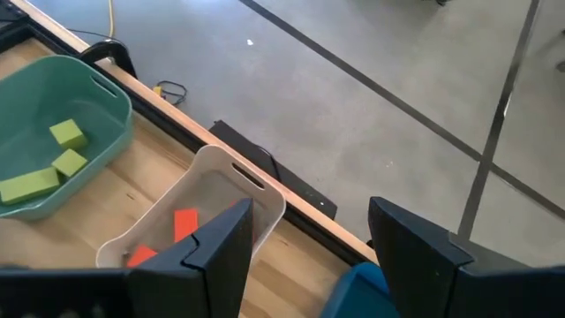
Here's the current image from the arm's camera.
The yellow-green block located at (36, 184), relative to the gripper: left side or right side? Use a full sentence.
The lateral correction needed for the yellow-green block located at (36, 184) is to the left.
In the direction the fingers point, how far is the yellow-green block located at (36, 184) ahead of the jaws? Use a full sentence.
The forward distance from the fingertips along the gripper's pointing direction to the yellow-green block located at (36, 184) is 236 millimeters.
